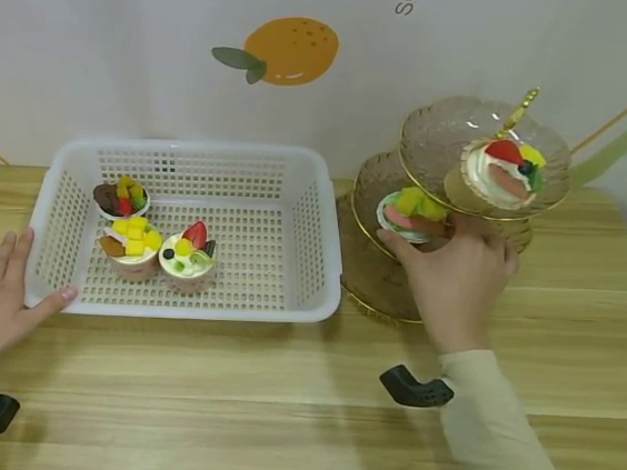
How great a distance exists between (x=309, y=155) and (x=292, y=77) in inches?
5.54

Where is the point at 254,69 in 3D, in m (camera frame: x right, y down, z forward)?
(-0.061, -0.195, 0.543)

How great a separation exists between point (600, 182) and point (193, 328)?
616 mm

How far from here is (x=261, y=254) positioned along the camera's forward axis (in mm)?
701

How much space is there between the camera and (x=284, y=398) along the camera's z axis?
608 mm

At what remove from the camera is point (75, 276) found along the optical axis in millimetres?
616

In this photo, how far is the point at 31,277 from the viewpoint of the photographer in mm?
524

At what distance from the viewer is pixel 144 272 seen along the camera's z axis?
24.50 inches

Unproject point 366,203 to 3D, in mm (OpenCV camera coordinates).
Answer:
(60, -41, 630)

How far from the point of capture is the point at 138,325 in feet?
2.050

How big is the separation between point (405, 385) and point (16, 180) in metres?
0.596

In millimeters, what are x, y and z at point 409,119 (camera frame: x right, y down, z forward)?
(94, -130, 550)

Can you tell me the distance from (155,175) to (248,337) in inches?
10.46

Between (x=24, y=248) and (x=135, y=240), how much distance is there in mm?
124

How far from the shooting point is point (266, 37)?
50.3 cm

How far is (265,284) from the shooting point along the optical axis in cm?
67.5

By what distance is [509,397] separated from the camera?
1.589ft

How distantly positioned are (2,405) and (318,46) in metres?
0.485
